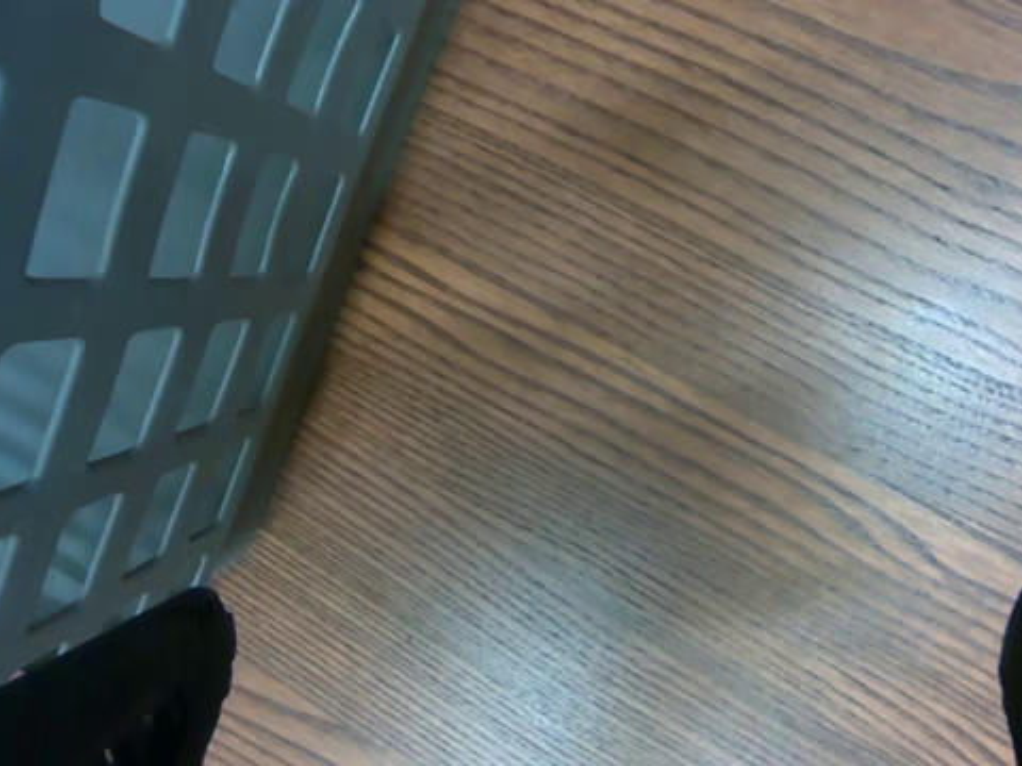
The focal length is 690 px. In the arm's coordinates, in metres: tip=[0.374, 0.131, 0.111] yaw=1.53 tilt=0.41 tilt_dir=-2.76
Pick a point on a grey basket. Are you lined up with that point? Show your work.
Grey basket: pixel (158, 137)
Where the gripper would land: (665, 463)
Gap right in the picture ≈ -0.082 m
Gap up in the picture ≈ 0.075 m
Picture right, in the arm's axes = (cos(yaw), sin(yaw)) = (cos(1.53), sin(1.53)) = (0.041, 0.999)
Picture up, in the arm's axes = (-sin(yaw), cos(yaw)) = (-0.999, 0.041)
Move = gap right · picture right + gap up · picture up = -0.082 · (0.041, 0.999) + 0.075 · (-0.999, 0.041) = (-0.078, -0.079) m
New position = tip + move = (0.374, 0.131) + (-0.078, -0.079) = (0.296, 0.052) m
Distance to move = √((-0.078)² + (-0.079)²) = 0.111 m
Lined up (within 0.02 m)? 0.111 ≥ 0.02, so no
